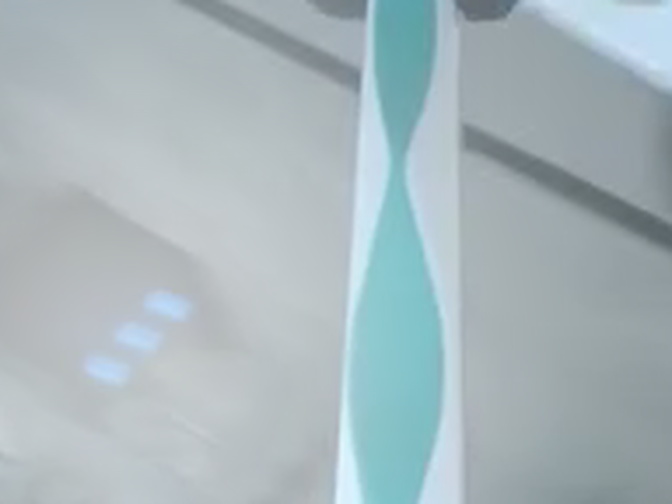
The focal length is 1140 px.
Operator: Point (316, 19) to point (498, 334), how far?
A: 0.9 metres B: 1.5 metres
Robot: A
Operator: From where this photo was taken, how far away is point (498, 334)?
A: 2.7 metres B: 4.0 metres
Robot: A
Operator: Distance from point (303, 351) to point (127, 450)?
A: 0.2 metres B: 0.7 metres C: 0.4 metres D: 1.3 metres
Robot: B
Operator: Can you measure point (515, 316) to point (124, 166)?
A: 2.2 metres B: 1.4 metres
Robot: B
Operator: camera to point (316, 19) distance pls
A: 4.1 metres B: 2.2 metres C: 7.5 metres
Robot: B
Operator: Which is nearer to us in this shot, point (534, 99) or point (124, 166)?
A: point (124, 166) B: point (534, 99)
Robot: B
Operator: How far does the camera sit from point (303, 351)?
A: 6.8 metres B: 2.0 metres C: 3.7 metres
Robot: C
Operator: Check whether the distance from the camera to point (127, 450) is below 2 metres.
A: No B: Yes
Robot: A
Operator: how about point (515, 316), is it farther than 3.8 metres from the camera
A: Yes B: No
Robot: B
